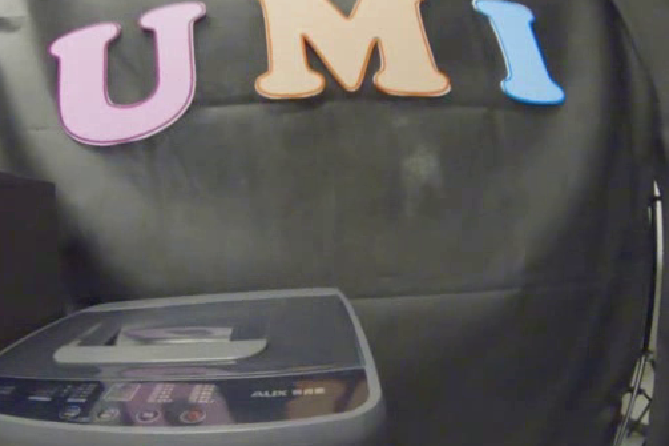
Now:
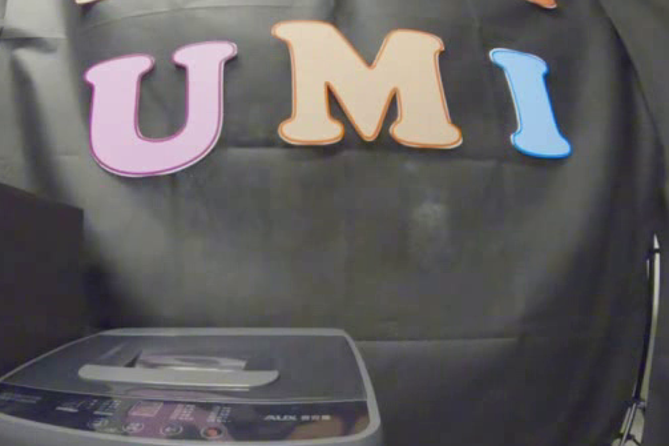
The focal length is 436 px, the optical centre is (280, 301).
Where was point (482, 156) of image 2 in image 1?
[472, 103]
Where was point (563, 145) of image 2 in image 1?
[556, 92]
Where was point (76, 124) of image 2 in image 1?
[44, 98]
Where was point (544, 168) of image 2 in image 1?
[538, 114]
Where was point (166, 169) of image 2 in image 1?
[141, 134]
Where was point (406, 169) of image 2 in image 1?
[393, 119]
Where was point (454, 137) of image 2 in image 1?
[441, 85]
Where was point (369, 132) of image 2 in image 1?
[351, 82]
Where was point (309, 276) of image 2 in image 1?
[298, 235]
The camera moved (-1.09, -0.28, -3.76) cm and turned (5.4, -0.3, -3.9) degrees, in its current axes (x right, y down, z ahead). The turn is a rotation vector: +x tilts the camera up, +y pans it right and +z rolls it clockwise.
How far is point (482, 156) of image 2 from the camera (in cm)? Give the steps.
In image 1: (472, 103)
Lens distortion: too large to triangulate
Depth ≈ 70.9 cm
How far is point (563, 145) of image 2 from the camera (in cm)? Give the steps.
In image 1: (556, 92)
Lens distortion: too large to triangulate
Depth ≈ 70.7 cm
